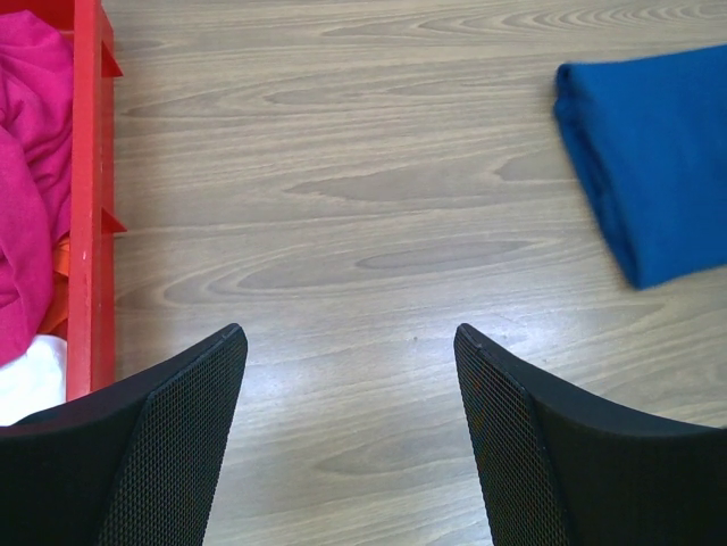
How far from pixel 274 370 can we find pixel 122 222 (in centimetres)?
17.1

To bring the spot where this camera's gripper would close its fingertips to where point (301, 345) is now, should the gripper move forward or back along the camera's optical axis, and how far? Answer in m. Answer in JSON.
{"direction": "forward", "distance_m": 0.194}

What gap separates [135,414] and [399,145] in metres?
0.360

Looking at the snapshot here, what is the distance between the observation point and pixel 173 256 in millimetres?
351

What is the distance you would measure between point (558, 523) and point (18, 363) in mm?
350

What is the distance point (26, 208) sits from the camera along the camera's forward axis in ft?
0.969

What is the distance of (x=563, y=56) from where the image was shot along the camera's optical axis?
45.4cm

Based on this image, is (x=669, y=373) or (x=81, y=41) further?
(x=669, y=373)

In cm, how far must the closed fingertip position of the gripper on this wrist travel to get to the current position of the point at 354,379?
20.0

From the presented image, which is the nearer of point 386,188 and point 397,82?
point 386,188

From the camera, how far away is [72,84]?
1.088 ft

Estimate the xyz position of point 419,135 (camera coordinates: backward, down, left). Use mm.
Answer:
(-407, -131, -49)

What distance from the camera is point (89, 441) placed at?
0.067 m

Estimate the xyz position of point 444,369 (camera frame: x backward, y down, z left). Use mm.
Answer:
(-351, 71, -62)

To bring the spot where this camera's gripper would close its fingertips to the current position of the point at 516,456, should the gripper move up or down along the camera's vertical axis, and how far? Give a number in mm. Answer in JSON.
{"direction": "down", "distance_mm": 18}

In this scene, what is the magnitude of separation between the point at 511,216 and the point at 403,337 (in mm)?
148

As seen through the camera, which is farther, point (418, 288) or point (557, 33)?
point (557, 33)

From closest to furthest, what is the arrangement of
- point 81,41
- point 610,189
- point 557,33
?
point 81,41, point 610,189, point 557,33

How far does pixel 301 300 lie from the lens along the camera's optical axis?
0.353m

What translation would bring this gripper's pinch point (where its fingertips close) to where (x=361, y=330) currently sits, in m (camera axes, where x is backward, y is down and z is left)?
(-0.202, 0.022, -0.003)

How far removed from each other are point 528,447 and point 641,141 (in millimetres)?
431

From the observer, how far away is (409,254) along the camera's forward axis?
37.4cm

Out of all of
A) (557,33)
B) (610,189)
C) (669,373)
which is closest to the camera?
(669,373)

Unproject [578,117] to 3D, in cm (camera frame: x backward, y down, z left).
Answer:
(-41.8, -15.2, -20.1)

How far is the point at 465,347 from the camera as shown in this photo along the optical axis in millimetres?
136

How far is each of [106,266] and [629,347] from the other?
0.422 meters

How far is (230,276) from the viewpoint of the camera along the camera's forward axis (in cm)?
35.2
